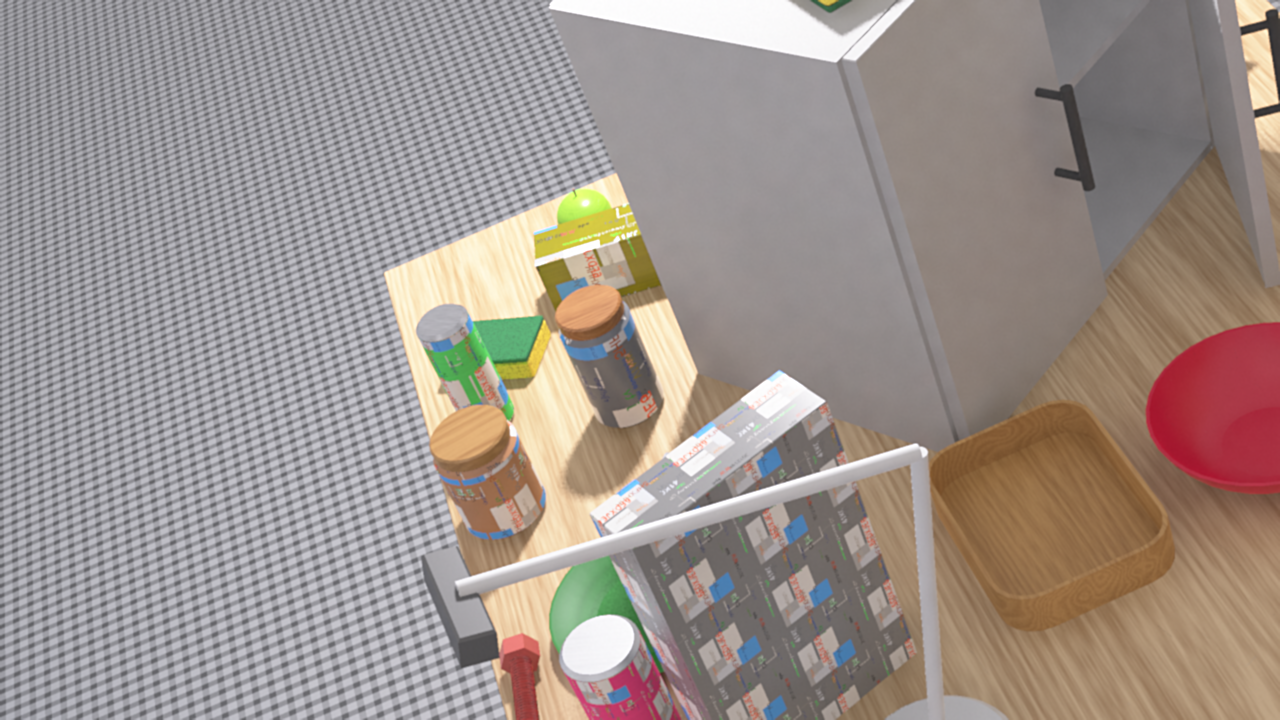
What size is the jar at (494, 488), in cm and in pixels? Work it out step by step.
Actual size ~ 12.3 cm
Endpoints: (456, 411), (516, 532)
Size in the image = sqrt((516 - 456)**2 + (532 - 411)**2) = 135 px
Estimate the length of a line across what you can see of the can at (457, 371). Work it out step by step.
Actual size ~ 5.1 cm
Endpoints: (440, 380), (488, 356)
Size in the image = sqrt((488 - 440)**2 + (380 - 356)**2) = 54 px
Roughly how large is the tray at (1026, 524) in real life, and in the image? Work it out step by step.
Actual size ~ 16.0 cm
Endpoints: (962, 554), (1138, 474)
Size in the image = sqrt((1138 - 962)**2 + (554 - 474)**2) = 193 px
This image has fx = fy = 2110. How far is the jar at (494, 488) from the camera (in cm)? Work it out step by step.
Distance from the camera = focal length * actual size / size in the image = 2110 * 12.3 / 135 = 192.2 cm
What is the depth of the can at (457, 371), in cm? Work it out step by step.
Distance from the camera = focal length * actual size / size in the image = 2110 * 5.1 / 54 = 199.3 cm
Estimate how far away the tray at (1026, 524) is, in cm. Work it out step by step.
Distance from the camera = focal length * actual size / size in the image = 2110 * 16.0 / 193 = 174.9 cm
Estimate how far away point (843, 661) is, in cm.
163.6
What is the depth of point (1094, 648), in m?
1.631
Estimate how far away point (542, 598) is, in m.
1.865
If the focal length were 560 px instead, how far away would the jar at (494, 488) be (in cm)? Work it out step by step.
Distance from the camera = focal length * actual size / size in the image = 560 * 12.3 / 135 = 51.0 cm
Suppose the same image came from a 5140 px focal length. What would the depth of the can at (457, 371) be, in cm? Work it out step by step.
Distance from the camera = focal length * actual size / size in the image = 5140 * 5.1 / 54 = 485.4 cm
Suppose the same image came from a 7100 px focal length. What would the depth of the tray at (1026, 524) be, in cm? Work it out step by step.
Distance from the camera = focal length * actual size / size in the image = 7100 * 16.0 / 193 = 588.6 cm
